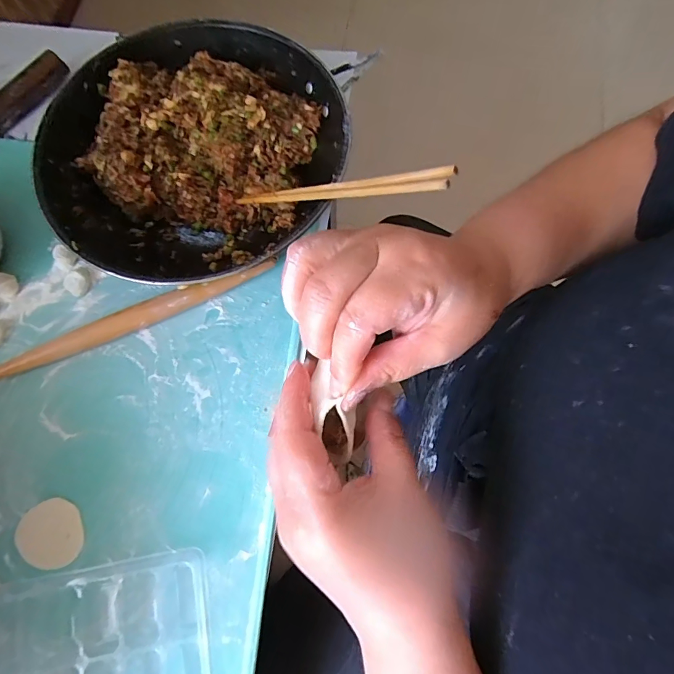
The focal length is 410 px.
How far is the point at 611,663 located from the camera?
0.144 meters

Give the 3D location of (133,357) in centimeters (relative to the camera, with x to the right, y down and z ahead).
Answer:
(-22.2, 2.2, 43.9)

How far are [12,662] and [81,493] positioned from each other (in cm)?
14.7

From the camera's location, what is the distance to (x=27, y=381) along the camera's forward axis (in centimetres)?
43.2

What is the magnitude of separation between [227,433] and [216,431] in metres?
0.011

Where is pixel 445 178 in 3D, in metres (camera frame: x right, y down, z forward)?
(0.080, -0.118, 0.303)

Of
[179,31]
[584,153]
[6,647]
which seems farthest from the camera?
[179,31]

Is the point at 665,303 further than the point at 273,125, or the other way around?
the point at 273,125

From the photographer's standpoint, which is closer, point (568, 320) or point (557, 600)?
point (557, 600)

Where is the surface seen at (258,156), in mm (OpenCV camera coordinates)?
(-88, -203, 456)

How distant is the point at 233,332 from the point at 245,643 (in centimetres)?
29.5

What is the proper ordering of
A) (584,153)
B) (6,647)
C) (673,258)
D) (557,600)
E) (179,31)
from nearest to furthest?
(557,600), (673,258), (584,153), (6,647), (179,31)

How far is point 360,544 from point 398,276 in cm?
11.0

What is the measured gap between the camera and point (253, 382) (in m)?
0.430

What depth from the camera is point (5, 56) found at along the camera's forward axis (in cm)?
57.8

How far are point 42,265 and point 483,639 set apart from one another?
0.542 metres

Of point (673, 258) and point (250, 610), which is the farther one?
point (250, 610)

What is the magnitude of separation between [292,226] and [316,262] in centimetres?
28.9

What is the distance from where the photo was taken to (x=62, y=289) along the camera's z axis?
46.0cm

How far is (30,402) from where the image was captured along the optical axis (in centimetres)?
42.7

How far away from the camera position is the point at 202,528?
0.389 meters

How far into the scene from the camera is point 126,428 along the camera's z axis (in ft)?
1.370

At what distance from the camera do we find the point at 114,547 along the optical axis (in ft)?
1.259
